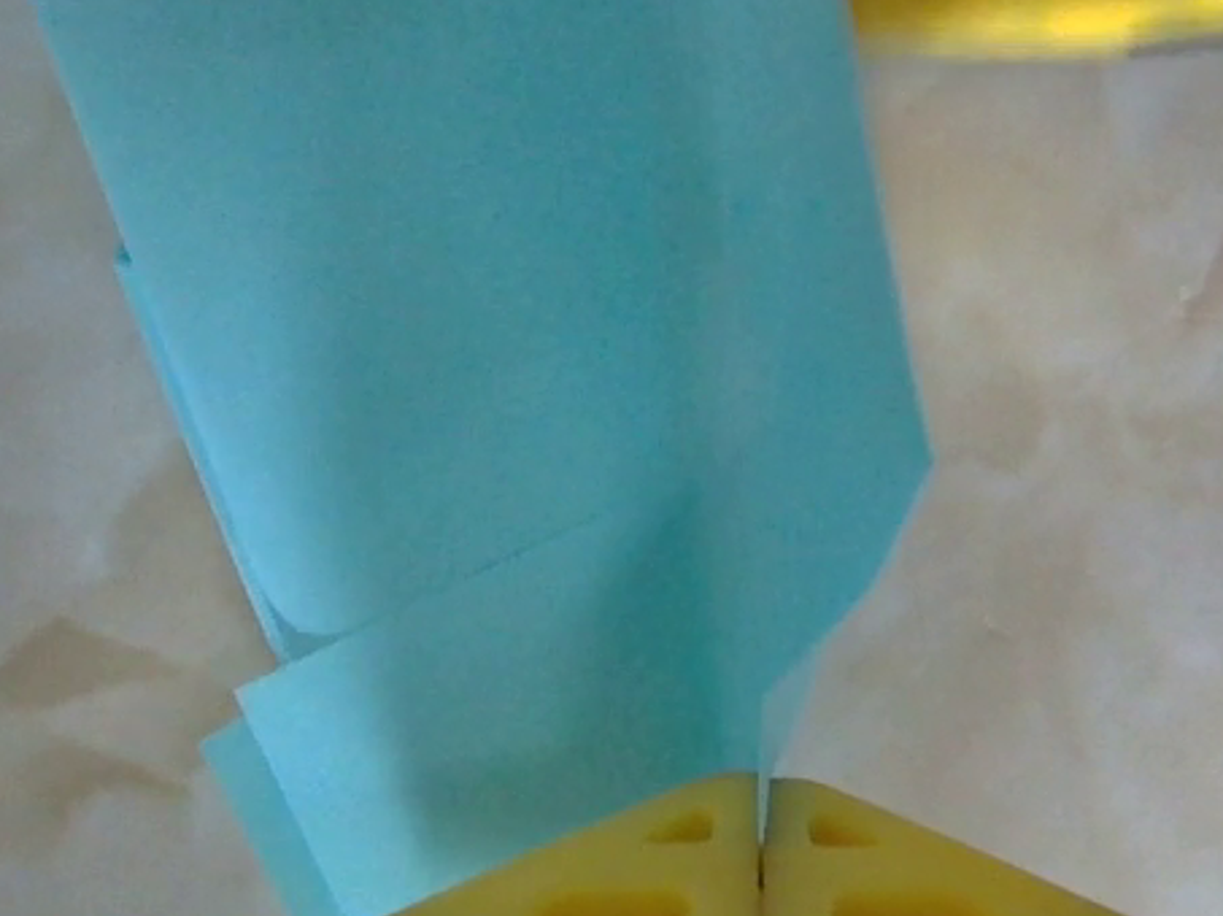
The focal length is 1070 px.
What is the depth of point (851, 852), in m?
0.076
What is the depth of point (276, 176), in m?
0.111
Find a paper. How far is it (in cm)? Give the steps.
Position in the image: (468, 114)
Edge pixels: (160, 366), (869, 176)
Apparent size = sqrt((869 - 160)**2 + (366 - 176)**2) = 734 px
Actual size ~ 7.7 cm
Distance = focal length * actual size / apparent size = 1070 * 7.7 / 734 = 11.2 cm
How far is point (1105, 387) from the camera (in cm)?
11.6
